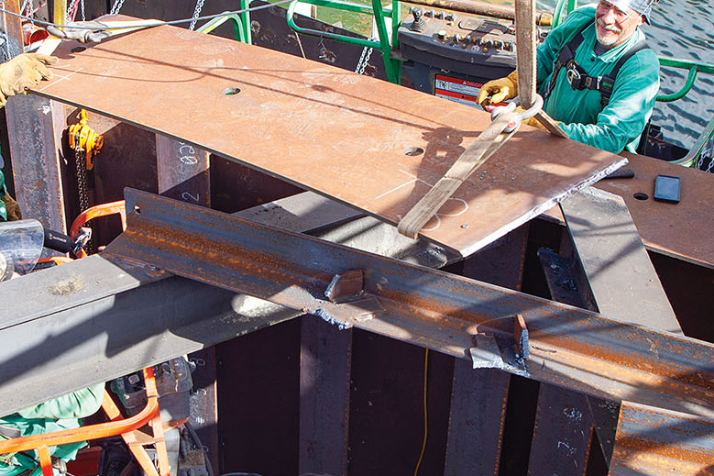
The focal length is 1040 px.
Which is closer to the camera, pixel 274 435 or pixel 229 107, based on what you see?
pixel 229 107

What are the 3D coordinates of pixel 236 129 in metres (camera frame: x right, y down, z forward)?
(-0.47, -0.42, 4.01)

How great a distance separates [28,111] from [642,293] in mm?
3369

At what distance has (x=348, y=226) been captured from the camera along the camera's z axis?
449 cm

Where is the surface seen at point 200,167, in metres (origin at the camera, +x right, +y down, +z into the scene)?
(-0.82, -0.37, 5.42)

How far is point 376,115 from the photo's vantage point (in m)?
4.18

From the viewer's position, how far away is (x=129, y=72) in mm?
4588

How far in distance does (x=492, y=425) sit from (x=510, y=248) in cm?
98

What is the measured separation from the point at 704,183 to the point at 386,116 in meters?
1.89

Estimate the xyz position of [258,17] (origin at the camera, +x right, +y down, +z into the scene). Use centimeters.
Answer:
(-100, -222, 1056)

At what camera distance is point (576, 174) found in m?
3.76

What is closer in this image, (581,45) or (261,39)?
(581,45)

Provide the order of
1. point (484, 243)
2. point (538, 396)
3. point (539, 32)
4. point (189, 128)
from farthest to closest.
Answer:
point (539, 32) > point (538, 396) > point (189, 128) > point (484, 243)

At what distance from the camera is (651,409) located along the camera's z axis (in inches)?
128

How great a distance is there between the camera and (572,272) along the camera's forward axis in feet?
15.0

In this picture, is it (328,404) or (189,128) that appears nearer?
(189,128)

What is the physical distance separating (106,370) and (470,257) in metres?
2.02

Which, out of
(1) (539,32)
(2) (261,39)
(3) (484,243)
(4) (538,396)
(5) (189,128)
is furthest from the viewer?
(2) (261,39)

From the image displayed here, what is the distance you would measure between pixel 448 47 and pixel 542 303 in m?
4.28

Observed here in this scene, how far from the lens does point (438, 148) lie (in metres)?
3.89

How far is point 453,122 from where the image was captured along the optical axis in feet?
13.6

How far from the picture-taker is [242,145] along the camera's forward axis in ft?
12.7

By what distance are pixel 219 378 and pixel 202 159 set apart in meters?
1.43
